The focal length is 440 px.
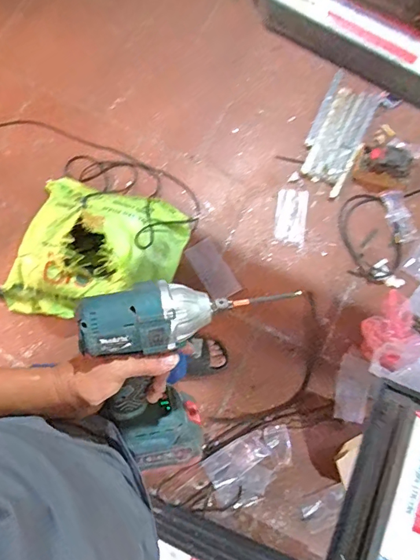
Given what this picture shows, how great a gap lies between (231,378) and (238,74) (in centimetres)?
103.6

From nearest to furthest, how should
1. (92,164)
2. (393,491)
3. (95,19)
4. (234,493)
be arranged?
(393,491) < (234,493) < (92,164) < (95,19)

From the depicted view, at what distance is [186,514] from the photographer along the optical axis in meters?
1.19

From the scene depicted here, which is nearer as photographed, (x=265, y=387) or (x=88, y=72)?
(x=265, y=387)

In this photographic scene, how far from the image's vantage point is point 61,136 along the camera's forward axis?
1.42m

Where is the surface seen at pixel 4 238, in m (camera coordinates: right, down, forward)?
(-0.617, -0.126, 1.321)

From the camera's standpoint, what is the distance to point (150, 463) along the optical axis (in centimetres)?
52.2

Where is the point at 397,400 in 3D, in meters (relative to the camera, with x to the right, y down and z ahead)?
(0.197, 0.126, 0.460)

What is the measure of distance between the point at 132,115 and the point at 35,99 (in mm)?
310

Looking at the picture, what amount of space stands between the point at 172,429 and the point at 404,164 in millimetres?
1191

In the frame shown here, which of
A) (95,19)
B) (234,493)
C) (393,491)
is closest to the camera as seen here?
(393,491)

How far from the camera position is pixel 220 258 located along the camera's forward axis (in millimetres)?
1351

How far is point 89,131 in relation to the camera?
1432 mm

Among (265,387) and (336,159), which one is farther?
(336,159)

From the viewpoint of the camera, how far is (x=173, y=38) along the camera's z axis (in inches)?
61.34

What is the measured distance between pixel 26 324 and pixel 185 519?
0.69 metres

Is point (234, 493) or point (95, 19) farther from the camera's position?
point (95, 19)

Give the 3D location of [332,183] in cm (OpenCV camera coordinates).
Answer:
(39.7, -31.4, 142.4)

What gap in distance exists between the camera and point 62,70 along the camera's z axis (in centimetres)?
145.9

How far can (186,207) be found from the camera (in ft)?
4.56

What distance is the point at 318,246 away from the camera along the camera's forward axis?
1.38 metres

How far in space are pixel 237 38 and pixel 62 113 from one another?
67.0cm

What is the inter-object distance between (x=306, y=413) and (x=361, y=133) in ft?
3.00
